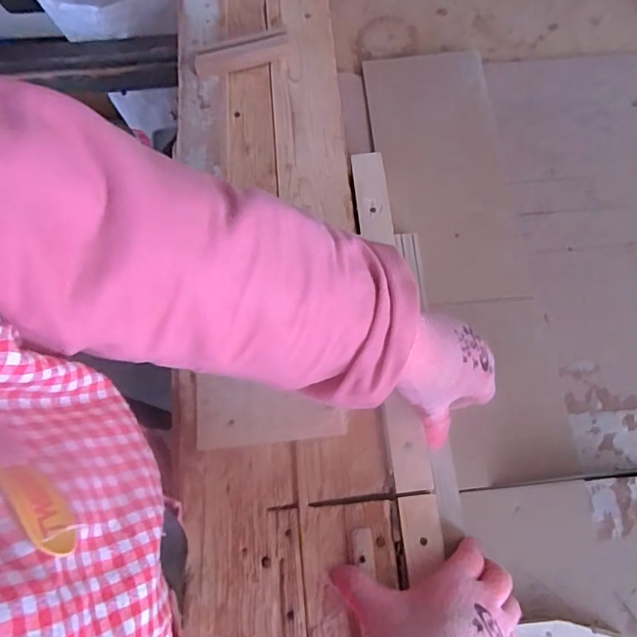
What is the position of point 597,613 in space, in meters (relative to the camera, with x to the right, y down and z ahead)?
(0.230, 0.243, 0.391)

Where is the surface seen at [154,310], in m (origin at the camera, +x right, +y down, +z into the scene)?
(-0.075, -0.003, 0.246)

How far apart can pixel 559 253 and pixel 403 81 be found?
0.264m

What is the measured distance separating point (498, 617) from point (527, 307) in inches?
11.35

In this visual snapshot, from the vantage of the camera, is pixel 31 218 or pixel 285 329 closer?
pixel 31 218

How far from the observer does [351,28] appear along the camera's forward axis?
2.195 ft

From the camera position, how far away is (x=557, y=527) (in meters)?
0.425

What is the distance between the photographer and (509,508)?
1.422 feet

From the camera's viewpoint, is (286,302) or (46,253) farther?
(286,302)

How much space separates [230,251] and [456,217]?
34.9 centimetres

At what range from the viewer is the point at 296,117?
564mm

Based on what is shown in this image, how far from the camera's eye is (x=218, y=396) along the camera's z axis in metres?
0.460

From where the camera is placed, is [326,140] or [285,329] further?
[326,140]

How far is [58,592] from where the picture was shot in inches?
6.49

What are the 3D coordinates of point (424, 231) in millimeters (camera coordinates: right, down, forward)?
(110, -88, 534)

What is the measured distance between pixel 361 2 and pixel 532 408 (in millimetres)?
551

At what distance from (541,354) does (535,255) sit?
11.1cm

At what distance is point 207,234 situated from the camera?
0.830ft

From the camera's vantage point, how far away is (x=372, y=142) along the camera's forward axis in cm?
56.4

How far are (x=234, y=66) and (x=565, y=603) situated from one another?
2.043ft

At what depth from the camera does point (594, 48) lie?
64.2 centimetres

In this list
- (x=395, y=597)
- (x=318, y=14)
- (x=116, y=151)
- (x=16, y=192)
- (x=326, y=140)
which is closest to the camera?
(x=16, y=192)

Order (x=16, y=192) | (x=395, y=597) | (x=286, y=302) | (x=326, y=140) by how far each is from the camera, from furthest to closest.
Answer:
1. (x=326, y=140)
2. (x=395, y=597)
3. (x=286, y=302)
4. (x=16, y=192)
